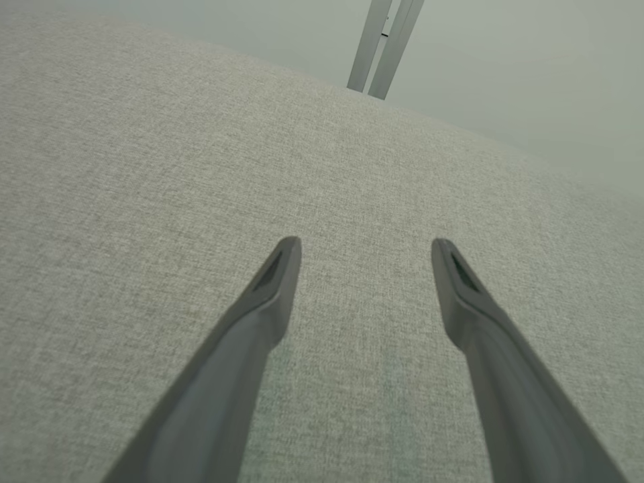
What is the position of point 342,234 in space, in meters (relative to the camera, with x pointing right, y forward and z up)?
(0.012, 0.181, 0.004)

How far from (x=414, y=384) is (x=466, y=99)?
0.63 meters

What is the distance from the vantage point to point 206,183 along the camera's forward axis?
184 millimetres

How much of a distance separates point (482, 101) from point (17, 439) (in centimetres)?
73.0

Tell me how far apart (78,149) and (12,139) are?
0.03 m

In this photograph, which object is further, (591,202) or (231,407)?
(591,202)

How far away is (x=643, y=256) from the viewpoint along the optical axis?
0.25 meters

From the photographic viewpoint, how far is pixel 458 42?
538 mm

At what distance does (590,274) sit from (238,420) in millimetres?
253

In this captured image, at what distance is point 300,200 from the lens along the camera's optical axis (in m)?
0.19

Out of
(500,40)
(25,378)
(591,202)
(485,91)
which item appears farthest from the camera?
(485,91)

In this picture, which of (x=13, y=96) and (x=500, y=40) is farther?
(x=500, y=40)

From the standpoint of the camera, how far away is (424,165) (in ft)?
0.83

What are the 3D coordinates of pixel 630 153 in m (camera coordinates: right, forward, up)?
(0.682, 0.632, 0.195)

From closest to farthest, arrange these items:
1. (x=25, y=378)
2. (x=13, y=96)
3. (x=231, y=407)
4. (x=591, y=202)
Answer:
(x=231, y=407), (x=25, y=378), (x=13, y=96), (x=591, y=202)

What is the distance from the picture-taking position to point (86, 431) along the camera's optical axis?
109 mm

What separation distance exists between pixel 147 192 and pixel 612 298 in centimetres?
29.3

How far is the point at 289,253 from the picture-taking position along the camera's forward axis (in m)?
0.10

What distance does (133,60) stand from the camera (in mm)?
258

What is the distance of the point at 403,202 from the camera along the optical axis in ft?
0.70

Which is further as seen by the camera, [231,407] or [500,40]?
[500,40]

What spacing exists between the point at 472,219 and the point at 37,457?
0.780 feet

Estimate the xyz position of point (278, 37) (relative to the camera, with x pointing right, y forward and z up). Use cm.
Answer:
(-7.6, 56.9, 36.0)
